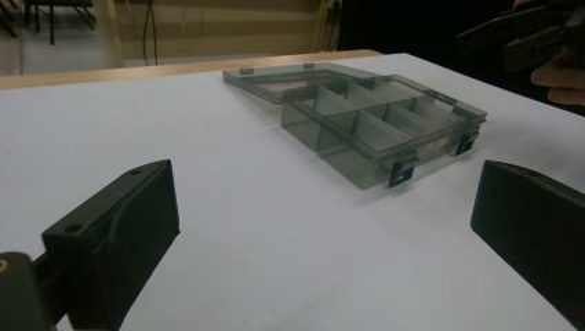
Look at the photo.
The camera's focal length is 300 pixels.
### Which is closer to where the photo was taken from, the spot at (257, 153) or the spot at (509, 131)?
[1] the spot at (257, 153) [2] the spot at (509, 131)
1

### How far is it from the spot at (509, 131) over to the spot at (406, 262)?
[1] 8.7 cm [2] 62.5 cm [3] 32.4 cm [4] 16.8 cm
3

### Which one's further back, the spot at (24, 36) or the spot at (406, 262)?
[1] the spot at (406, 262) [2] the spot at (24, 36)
2

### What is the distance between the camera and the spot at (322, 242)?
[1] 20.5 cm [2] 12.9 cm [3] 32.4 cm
1

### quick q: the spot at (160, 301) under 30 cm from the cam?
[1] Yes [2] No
1

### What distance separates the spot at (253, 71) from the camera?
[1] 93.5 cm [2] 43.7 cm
2

